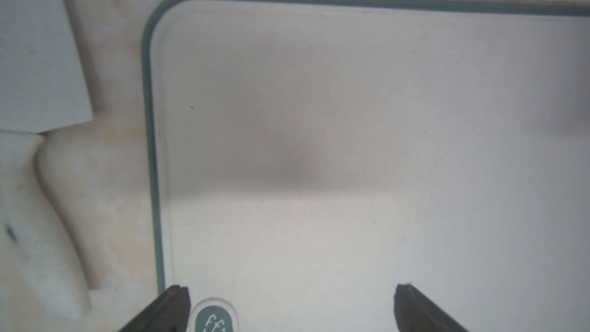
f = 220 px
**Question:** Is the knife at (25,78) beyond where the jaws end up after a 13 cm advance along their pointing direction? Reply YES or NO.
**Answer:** NO

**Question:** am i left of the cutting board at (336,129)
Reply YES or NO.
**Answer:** YES

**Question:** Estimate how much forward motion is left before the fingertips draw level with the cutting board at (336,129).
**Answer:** roughly 3.1 in

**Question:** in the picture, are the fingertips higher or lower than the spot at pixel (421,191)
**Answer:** lower

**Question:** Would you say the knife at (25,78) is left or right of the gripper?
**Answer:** left

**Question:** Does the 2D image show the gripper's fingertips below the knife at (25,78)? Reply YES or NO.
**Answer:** YES

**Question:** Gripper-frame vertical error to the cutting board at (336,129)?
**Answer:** up 1.4 in

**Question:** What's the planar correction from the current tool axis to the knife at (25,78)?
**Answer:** left 6.0 in, then up 2.7 in

